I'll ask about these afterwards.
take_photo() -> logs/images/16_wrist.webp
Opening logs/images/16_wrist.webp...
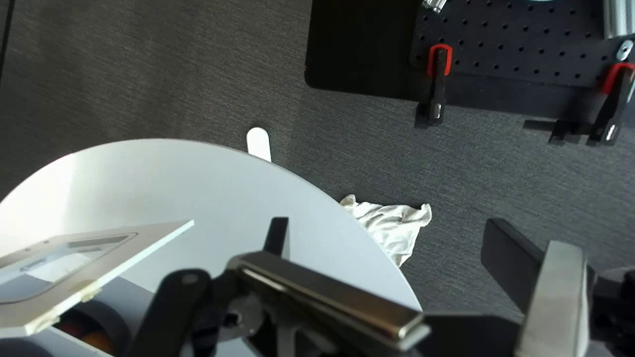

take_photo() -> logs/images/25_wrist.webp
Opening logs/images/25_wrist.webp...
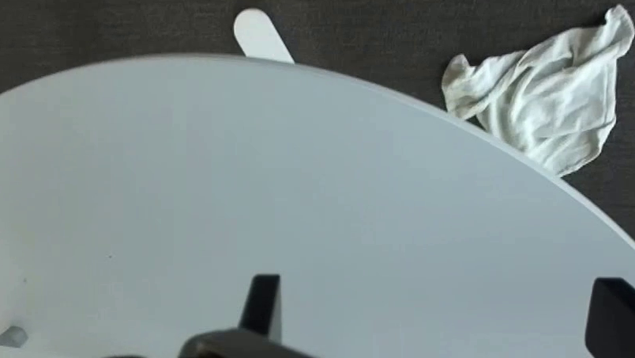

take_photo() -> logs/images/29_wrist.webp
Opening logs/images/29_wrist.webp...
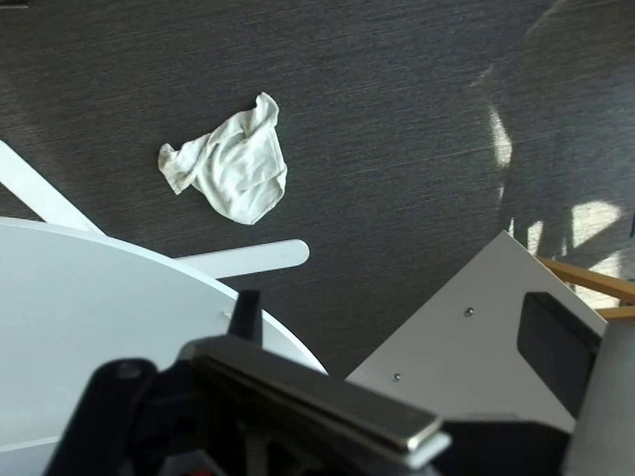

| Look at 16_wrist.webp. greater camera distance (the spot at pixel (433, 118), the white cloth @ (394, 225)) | The white cloth @ (394, 225). |
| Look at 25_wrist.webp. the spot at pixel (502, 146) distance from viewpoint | 0.42m. |
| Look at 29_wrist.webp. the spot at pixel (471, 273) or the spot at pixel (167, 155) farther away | The spot at pixel (167, 155). |
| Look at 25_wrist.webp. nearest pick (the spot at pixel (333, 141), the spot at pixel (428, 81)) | The spot at pixel (333, 141). |
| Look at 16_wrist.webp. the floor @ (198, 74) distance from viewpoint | 1.33m. |
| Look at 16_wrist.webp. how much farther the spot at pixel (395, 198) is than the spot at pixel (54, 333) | 0.91m. |
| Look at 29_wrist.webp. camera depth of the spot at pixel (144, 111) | 1.19m. |
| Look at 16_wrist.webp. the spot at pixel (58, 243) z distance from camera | 0.59m. |
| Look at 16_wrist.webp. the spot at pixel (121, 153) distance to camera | 0.64m. |
